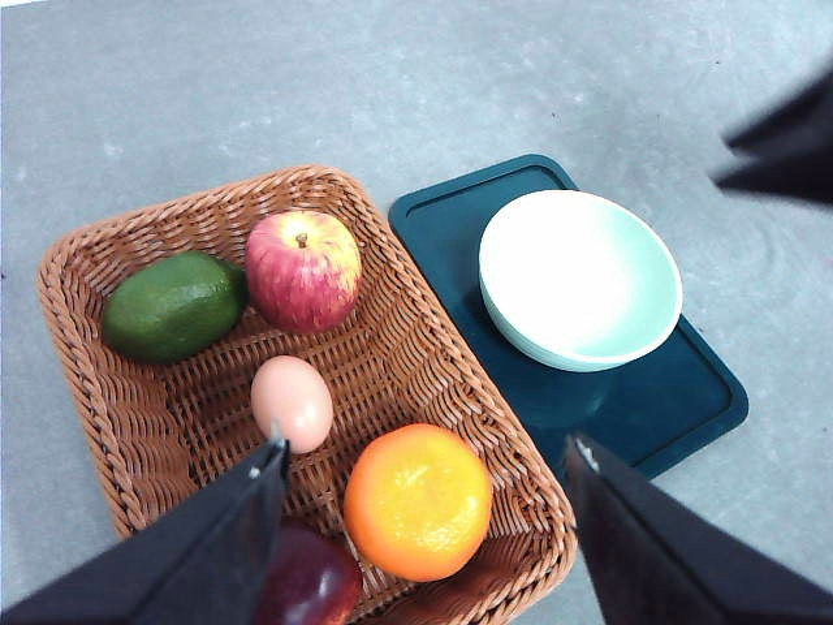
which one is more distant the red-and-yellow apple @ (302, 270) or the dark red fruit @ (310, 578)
the red-and-yellow apple
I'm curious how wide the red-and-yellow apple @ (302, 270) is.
approximately 6.8 centimeters
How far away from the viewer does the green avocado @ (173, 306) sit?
approximately 33.6 centimeters
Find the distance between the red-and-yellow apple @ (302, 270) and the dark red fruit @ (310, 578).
approximately 16.2 centimeters
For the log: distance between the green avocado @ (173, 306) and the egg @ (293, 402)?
approximately 8.8 centimeters
